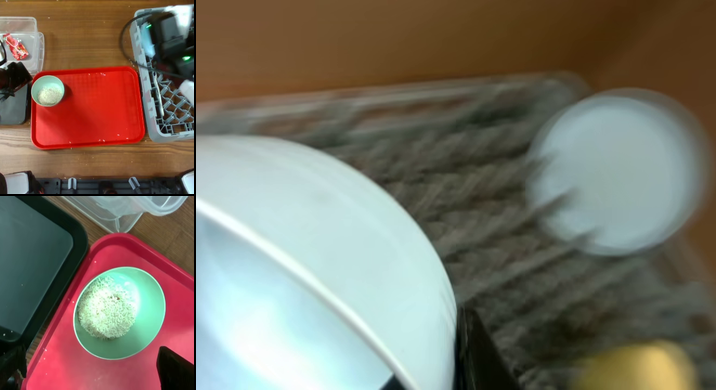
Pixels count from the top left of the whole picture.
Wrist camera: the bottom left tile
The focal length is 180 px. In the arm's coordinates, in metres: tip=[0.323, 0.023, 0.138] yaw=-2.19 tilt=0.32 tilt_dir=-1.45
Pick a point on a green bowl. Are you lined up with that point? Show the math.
Green bowl: pixel (150, 314)
Where the gripper would land: (66, 294)
Error right in the image: about 0.111 m
Error up in the image: about -0.030 m
Image right, in the arm's axes = (cos(yaw), sin(yaw)) = (cos(-2.19), sin(-2.19)) = (-0.580, -0.814)
Image up, in the arm's axes = (-sin(yaw), cos(yaw)) = (0.814, -0.580)
Move = error right * image right + error up * image up = 0.111 * (-0.580, -0.814) + (-0.030) * (0.814, -0.580) = (-0.089, -0.073) m
New position = tip + move = (0.323, 0.023) + (-0.089, -0.073) = (0.234, -0.050) m
Distance to move = sqrt((-0.089)^2 + (-0.073)^2) = 0.115 m
Lined up (within 0.02 m)? 0.115 >= 0.02, so no
